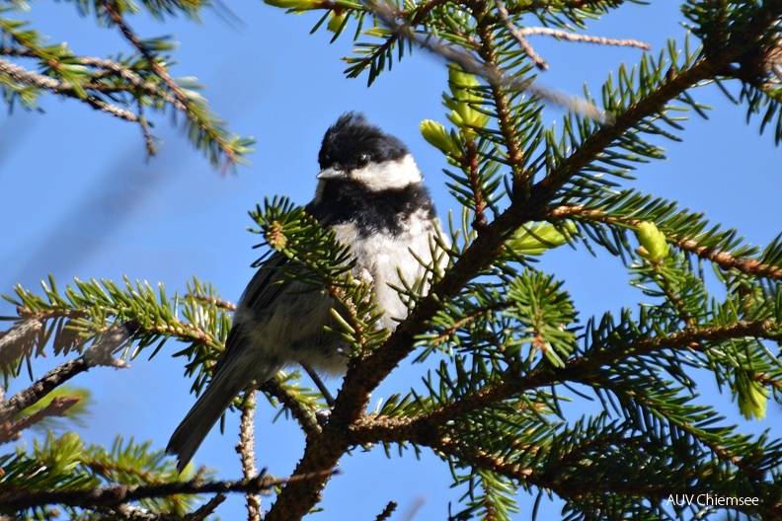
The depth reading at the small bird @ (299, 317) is 11 in.
